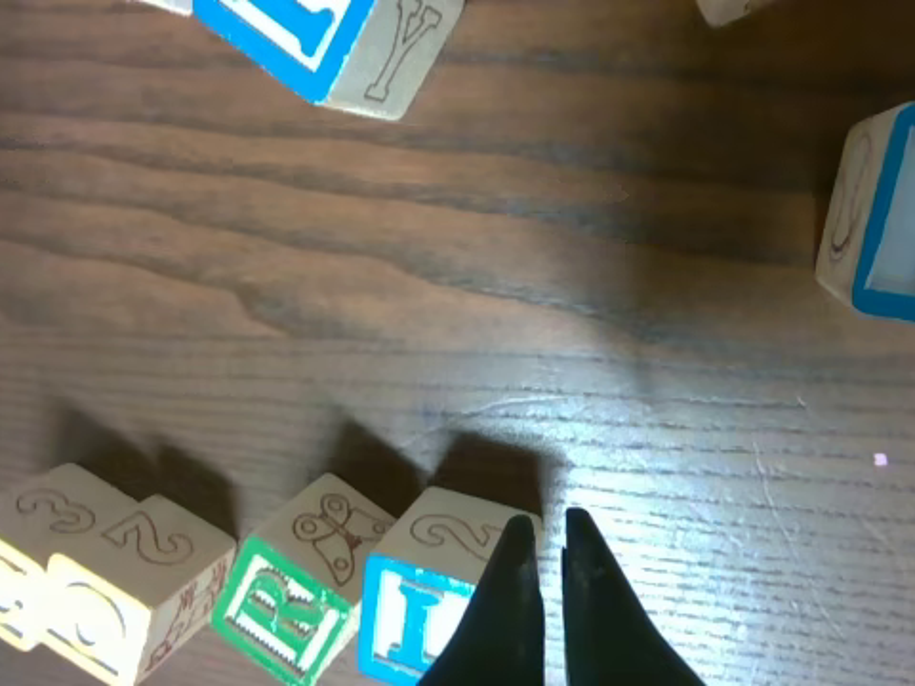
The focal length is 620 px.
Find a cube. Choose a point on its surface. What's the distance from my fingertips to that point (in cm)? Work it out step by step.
Where the fingertips would meet: pixel (530, 567), depth: about 9.5 cm
Cube: pixel (284, 616), depth: about 13.2 cm
Ahead = object depth - fingertip depth = 13.2 - 9.5 = 3.7 cm
Right of the fingertips: about -5.3 cm
Down from the fingertips: about 2.4 cm
Straight-line distance = sqrt(ahead^2 + right^2 + down^2) = sqrt(3.7^2 + (-5.3)^2 + 2.4^2) = 6.9 cm
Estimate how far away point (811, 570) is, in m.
0.132
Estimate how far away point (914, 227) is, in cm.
8.6
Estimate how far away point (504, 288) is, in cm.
13.4
